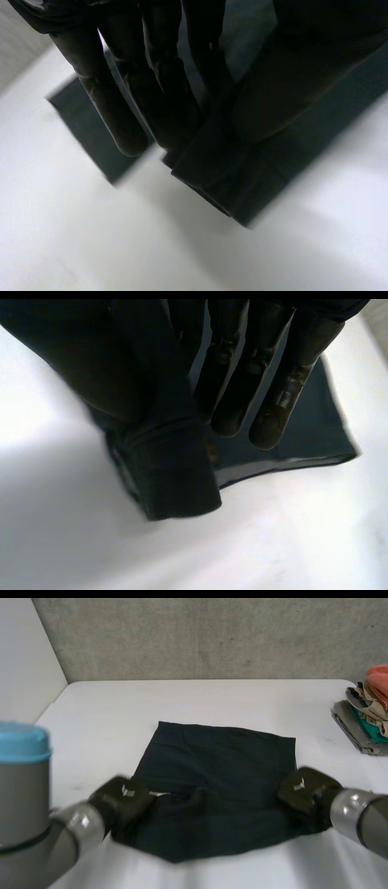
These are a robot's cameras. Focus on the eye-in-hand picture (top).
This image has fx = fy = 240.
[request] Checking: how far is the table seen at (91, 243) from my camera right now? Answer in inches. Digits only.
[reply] 9.2
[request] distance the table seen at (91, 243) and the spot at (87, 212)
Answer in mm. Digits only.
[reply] 36
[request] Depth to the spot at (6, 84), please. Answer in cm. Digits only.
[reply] 61.1
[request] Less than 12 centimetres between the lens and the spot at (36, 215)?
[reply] No.
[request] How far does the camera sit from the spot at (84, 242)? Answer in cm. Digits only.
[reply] 23.7
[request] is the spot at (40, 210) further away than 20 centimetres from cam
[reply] Yes.
